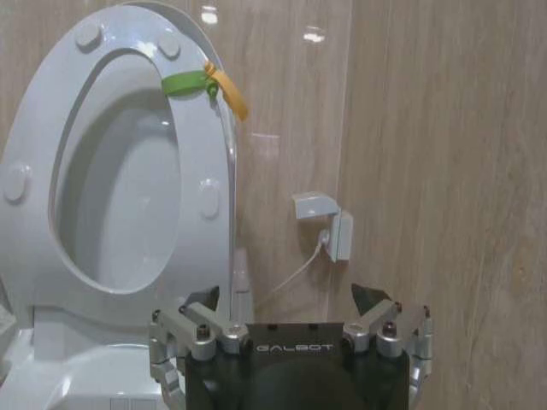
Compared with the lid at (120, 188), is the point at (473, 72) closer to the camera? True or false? true
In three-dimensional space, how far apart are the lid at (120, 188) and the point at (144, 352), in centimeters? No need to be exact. 23 centimeters
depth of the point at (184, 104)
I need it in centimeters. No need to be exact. 46 centimeters
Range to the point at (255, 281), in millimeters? 849 millimeters
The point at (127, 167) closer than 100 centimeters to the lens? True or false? true
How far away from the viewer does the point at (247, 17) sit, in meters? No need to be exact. 0.80 meters
